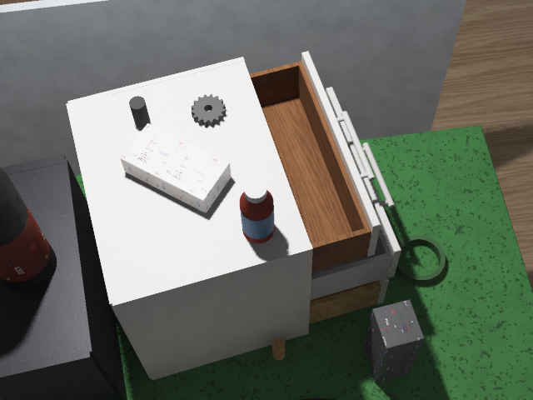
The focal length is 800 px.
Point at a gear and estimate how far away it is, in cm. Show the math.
Position in the image: (208, 105)
Opposite edges: (191, 110), (225, 110)
Size in pixels = 225 - 191 = 34 px
Actual size ~ 5.3 cm
Distance = focal length * actual size / size in pixels = 800 * 5.3 / 34 = 124.7 cm
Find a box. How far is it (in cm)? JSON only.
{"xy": [392, 341], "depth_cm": 126.7}
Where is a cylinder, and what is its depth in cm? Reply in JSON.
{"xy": [278, 348], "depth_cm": 140.5}
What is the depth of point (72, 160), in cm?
205.8
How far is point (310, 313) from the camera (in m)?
1.432
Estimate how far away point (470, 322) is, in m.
1.480
